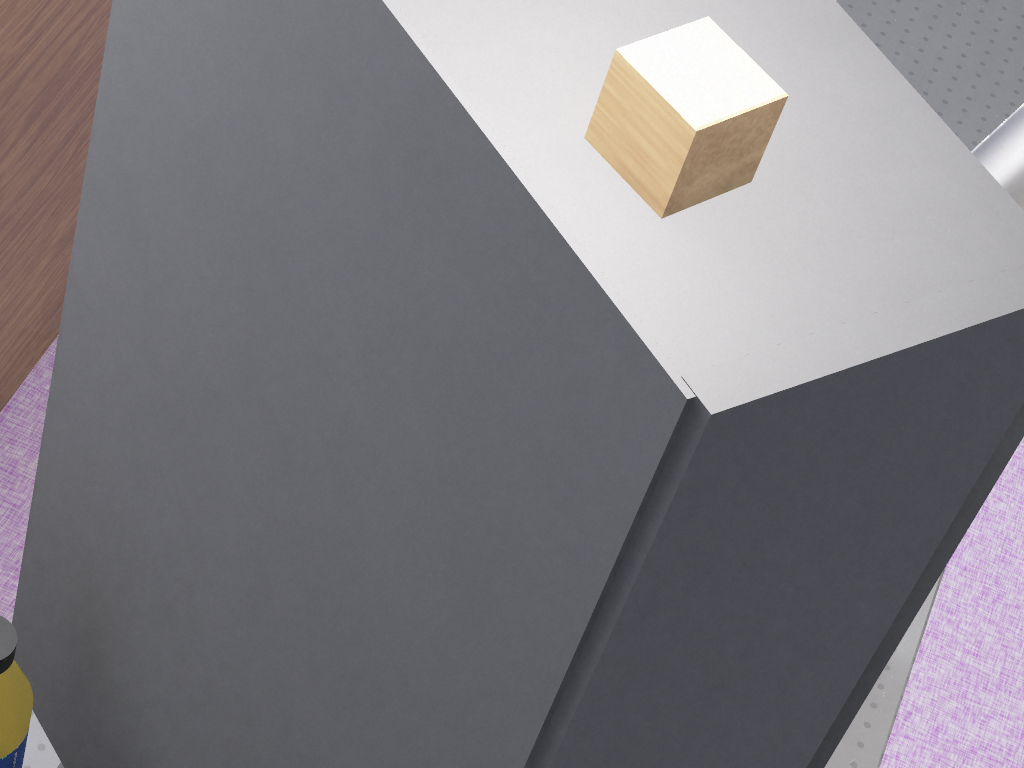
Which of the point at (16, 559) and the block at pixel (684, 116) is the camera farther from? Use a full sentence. Between the point at (16, 559) and the block at pixel (684, 116), the more distant from the lens is the point at (16, 559).
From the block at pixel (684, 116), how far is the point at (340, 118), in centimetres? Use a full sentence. The segment joining the block at pixel (684, 116) and the point at (340, 118) has a length of 16.9 centimetres.
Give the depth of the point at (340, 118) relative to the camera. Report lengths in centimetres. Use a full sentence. The camera sees the point at (340, 118) at a depth of 95.2 centimetres.
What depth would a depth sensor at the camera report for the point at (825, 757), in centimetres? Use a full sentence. Along the camera's viewing axis, the point at (825, 757) is 112.0 centimetres out.
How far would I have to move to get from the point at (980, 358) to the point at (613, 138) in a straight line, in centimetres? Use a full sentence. The estimated distance from the point at (613, 138) to the point at (980, 358) is 15.1 centimetres.
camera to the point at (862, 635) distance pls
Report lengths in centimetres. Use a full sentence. In this image, the depth of the point at (862, 635) is roughly 103.3 centimetres.
